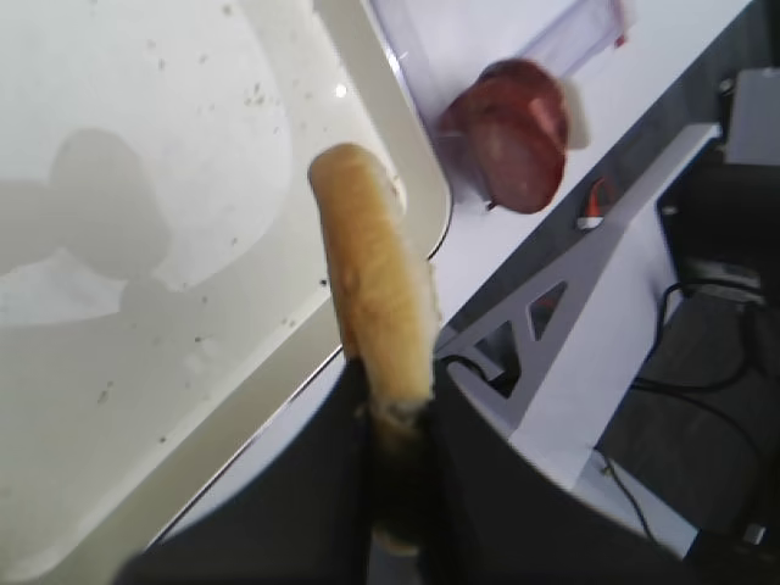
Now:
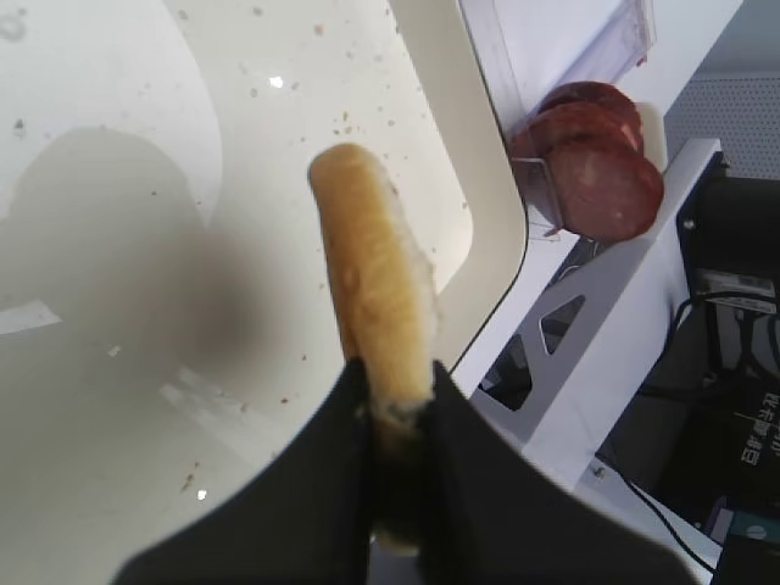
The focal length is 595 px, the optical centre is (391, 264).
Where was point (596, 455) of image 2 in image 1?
[595, 448]
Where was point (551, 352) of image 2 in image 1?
[538, 339]
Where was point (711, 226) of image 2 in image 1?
[693, 211]
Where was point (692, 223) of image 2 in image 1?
[674, 209]
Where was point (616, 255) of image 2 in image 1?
[594, 240]
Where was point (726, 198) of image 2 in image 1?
[712, 184]
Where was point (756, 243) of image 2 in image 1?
[737, 230]
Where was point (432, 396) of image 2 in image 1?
on the gripper
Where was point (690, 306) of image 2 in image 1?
[677, 295]
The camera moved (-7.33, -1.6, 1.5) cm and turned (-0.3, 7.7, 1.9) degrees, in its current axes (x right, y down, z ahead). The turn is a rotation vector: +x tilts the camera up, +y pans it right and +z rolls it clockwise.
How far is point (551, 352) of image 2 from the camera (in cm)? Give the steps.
In image 1: (538, 339)
Lens distortion: small
With the camera's turn undone = (538, 339) rotated by (0.3, -7.7, -1.9) degrees = (458, 331)
Parallax in x = 458 - 551 = -93 px
Pixels from centre = 458 - 391 = 67 px
Depth = (focal length * move right - pixels from centre * move ahead) / parallax = (595 * (-7.33) - 67 * 1.5) / (-93) = (-4361.35 - 100.5) / (-93) = -4461.85 / (-93) = 48.0 cm
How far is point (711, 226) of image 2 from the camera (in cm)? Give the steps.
In image 1: (693, 211)
Lens distortion: small
With the camera's turn undone = (693, 211) rotated by (0.3, -7.7, -1.9) degrees = (597, 203)
Parallax in x = 597 - 711 = -114 px
Pixels from centre = 597 - 391 = 206 px
Depth = (focal length * move right - pixels from centre * move ahead) / parallax = (595 * (-7.33) - 206 * 1.5) / (-114) = (-4361.35 - 309) / (-114) = -4670.35 / (-114) = 41.0 cm
